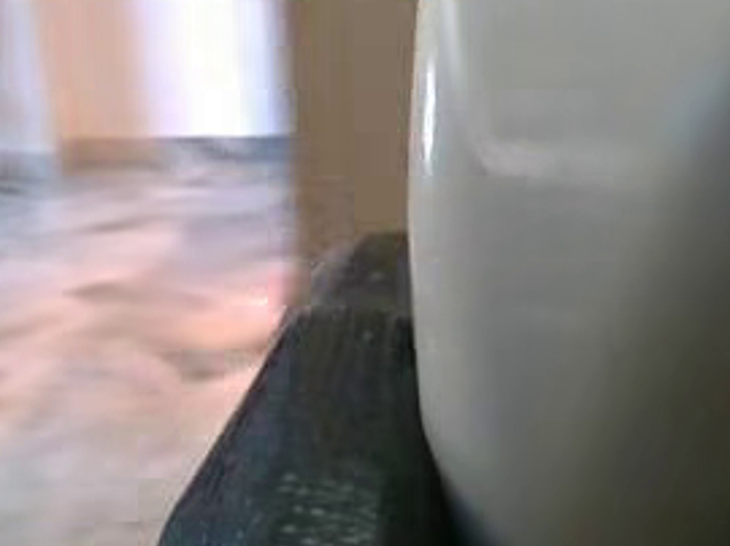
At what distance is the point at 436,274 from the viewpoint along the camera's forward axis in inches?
2.28

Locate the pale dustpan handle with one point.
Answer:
[658, 147]

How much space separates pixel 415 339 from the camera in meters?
0.06

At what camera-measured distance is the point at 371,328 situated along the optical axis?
6.5 cm

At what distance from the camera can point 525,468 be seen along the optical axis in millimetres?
58

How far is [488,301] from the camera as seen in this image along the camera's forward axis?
0.06 metres

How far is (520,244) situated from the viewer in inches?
2.20

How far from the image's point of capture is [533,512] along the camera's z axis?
0.06 m

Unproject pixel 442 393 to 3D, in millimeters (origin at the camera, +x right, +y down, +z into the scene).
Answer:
(4, 6, 58)

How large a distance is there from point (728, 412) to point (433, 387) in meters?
0.02

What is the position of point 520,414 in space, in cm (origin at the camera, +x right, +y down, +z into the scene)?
(0.8, 0.7, 5.7)

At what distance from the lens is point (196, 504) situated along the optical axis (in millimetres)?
60
